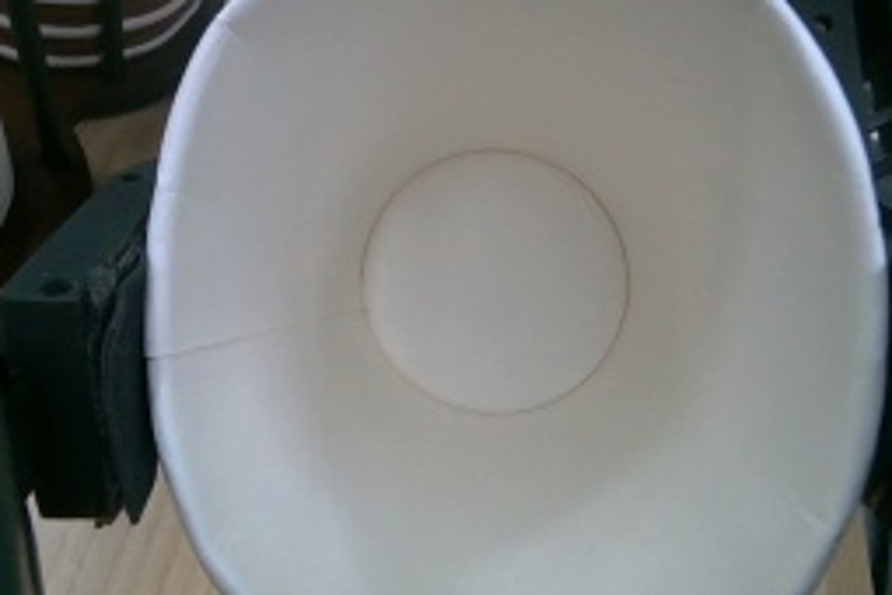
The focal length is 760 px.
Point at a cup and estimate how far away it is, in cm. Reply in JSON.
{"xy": [505, 281], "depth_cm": 10.4}
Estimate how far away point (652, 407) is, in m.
0.085
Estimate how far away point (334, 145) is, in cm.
8.8
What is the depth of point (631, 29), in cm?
7.8
